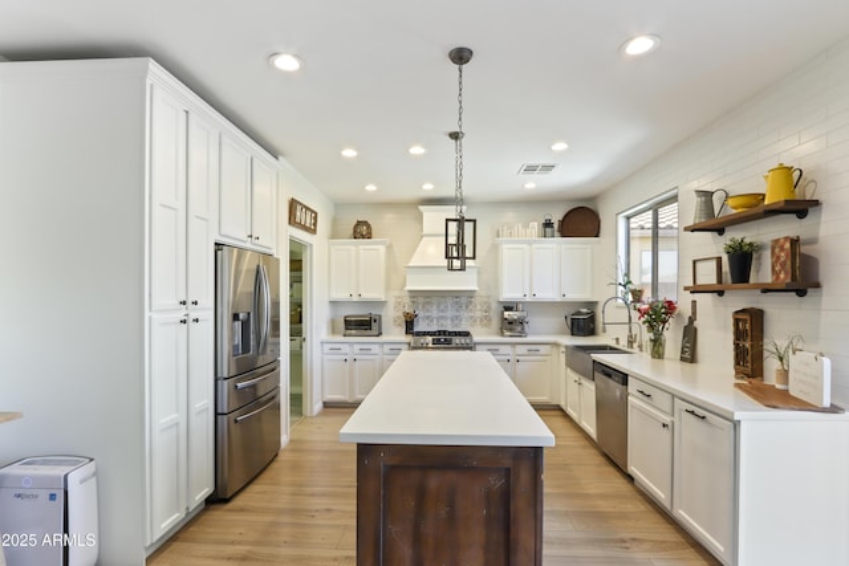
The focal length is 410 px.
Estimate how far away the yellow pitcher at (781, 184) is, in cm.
219.1
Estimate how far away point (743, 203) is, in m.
2.43
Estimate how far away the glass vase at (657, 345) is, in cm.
338.7
